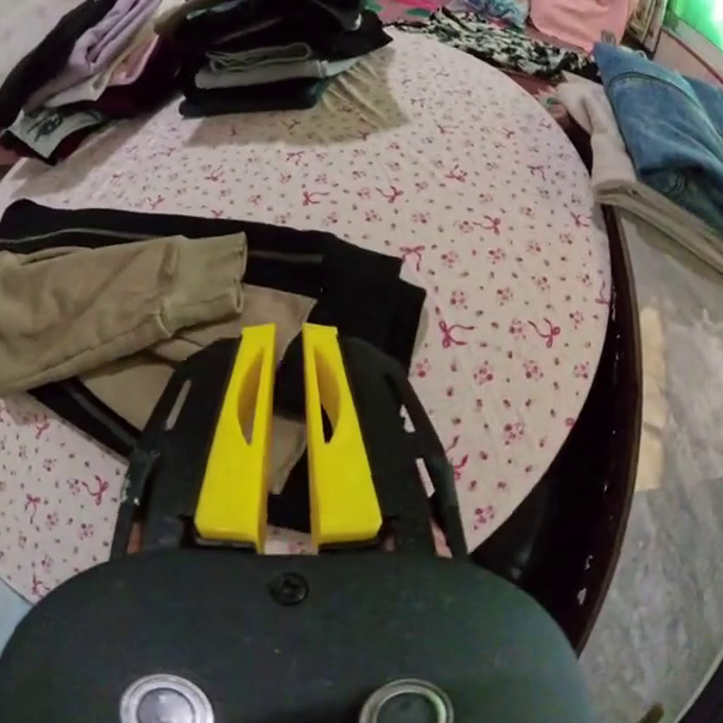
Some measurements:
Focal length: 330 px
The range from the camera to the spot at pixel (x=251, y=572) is 5 centimeters.
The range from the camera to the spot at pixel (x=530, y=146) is 36 centimeters.
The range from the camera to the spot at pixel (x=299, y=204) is 32 centimeters.
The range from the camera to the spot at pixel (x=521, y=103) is 40 centimeters.
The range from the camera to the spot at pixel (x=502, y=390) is 25 centimeters.
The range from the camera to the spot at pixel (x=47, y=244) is 28 centimeters.
